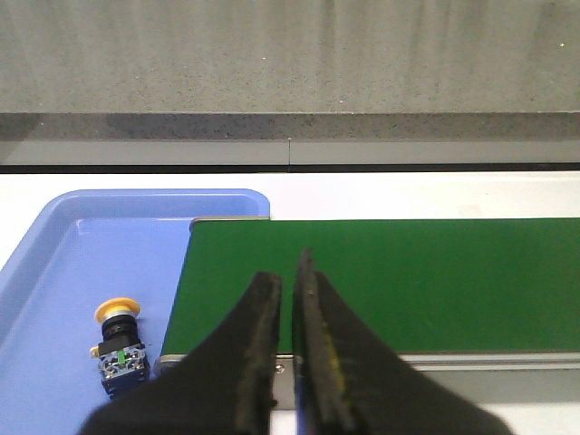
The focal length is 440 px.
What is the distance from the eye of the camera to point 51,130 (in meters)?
0.583

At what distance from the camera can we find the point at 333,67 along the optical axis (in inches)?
27.42

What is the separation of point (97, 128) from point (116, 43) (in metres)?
0.266

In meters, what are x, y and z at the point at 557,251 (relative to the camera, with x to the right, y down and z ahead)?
(0.242, 0.049, 0.406)

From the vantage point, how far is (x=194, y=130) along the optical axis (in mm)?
583

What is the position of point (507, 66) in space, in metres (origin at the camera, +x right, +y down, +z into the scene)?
(0.334, -0.202, 0.692)

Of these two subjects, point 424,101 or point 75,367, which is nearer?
point 75,367

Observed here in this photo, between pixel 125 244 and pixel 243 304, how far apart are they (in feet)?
1.488

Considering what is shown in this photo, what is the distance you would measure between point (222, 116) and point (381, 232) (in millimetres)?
264

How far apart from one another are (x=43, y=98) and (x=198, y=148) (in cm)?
21.7

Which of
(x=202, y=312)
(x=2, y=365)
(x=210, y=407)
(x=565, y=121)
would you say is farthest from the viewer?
(x=565, y=121)

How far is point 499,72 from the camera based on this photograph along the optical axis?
2.209 feet

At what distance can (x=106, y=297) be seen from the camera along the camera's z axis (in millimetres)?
450

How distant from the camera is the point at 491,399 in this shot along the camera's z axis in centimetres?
36.9

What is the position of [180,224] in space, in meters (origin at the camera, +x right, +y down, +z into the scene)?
(-0.132, 0.032, 0.534)

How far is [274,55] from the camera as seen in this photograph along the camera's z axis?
2.419ft

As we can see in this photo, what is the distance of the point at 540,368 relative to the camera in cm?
33.7

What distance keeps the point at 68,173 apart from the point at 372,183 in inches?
16.65

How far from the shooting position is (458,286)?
0.376 m

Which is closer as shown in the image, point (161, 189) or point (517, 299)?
point (517, 299)

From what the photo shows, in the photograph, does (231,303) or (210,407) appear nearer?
(210,407)

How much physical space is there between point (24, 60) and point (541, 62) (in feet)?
2.677

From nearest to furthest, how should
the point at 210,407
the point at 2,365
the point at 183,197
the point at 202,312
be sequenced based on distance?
the point at 210,407 → the point at 202,312 → the point at 2,365 → the point at 183,197
